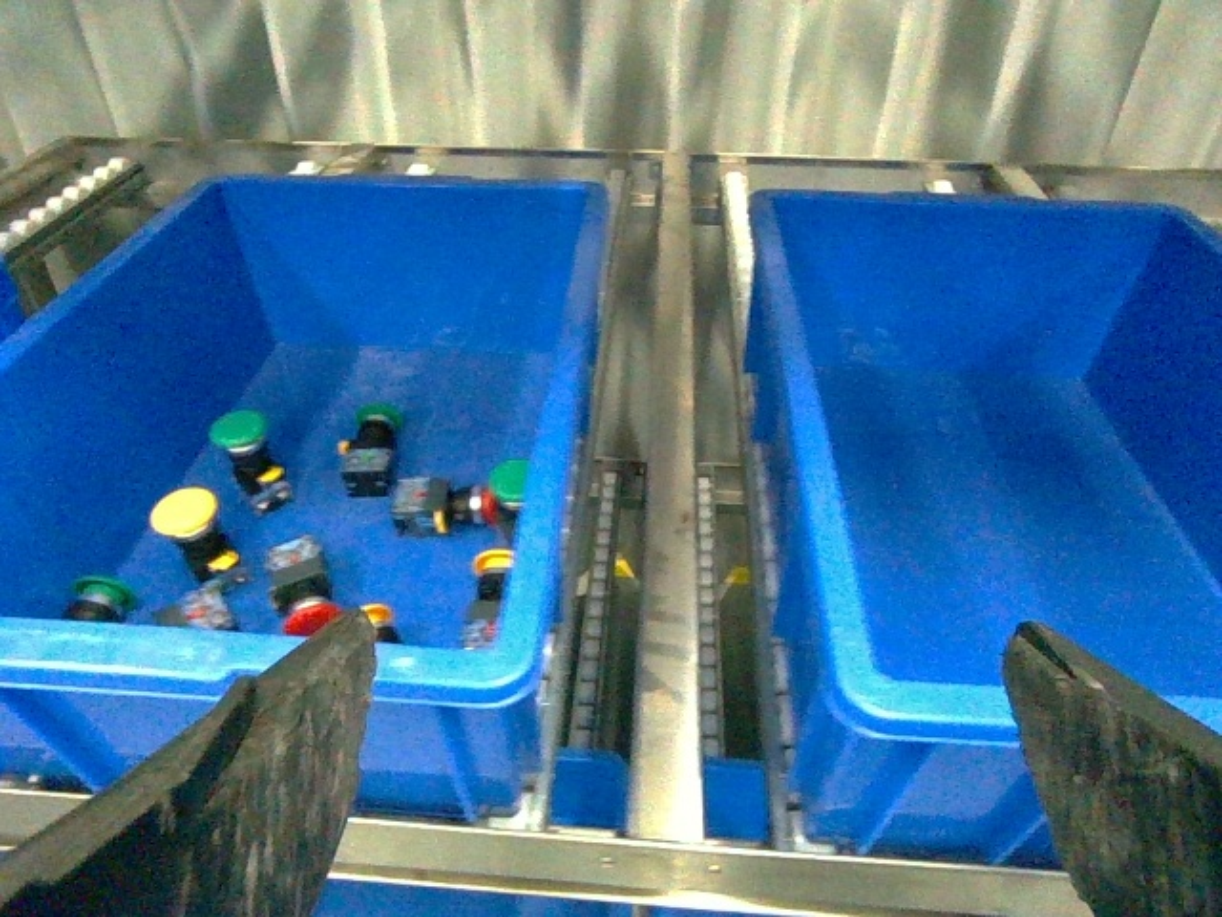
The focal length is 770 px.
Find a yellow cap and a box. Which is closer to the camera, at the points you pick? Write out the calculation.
Yellow cap: pixel (184, 514), depth ~ 51.1 cm
Box: pixel (990, 373), depth ~ 74.0 cm
Comparison: 51.1 < 74.0
Closer: yellow cap
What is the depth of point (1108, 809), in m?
0.081
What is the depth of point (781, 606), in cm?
46.0
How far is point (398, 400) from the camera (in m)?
0.697
